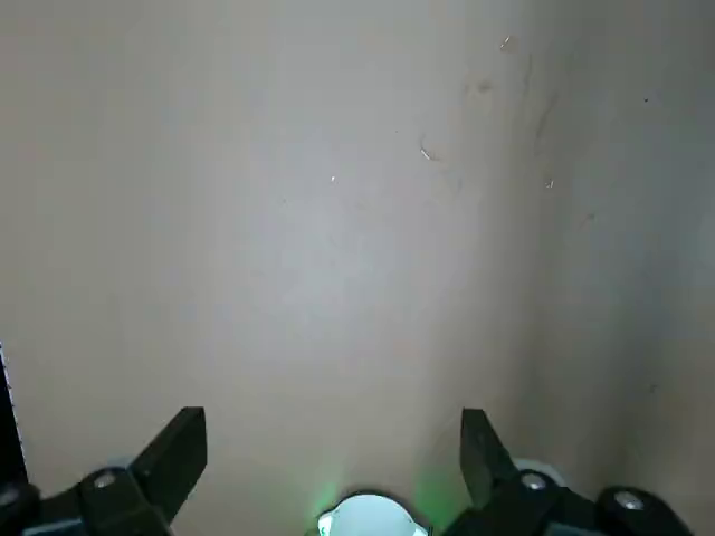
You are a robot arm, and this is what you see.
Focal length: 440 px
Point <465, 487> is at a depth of 70.9cm.
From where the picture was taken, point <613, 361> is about 61.4cm away.
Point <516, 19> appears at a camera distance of 51.0cm.
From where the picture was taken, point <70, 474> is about 81.2cm away.
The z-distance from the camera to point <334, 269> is 62.9cm.
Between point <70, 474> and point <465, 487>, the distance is 72.7cm.
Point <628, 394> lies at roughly 62.7cm from the camera.
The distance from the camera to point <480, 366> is 64.3cm.
